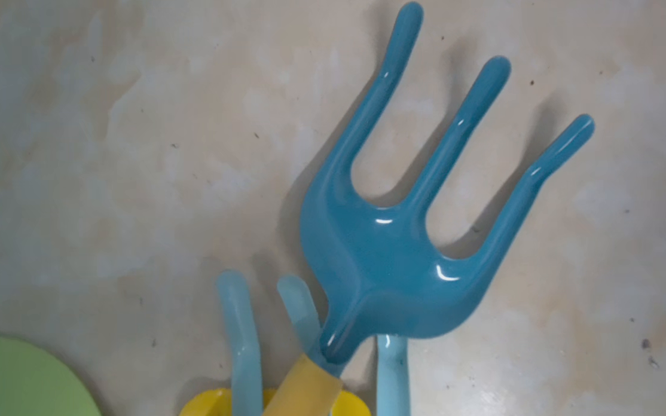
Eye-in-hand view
(1) How far does point [32, 174] sit from point [259, 148] (mm)?
Solution: 83 mm
(2) I'm trying to figure out if point [577, 5] or point [70, 402] is closer to the camera. Which?
Solution: point [70, 402]
(3) distance from camera to point [22, 25] (mm)?
Solution: 139 mm
(4) Give the 3D distance separating point [577, 5] and point [22, 25]. In mm, please.
Solution: 200 mm
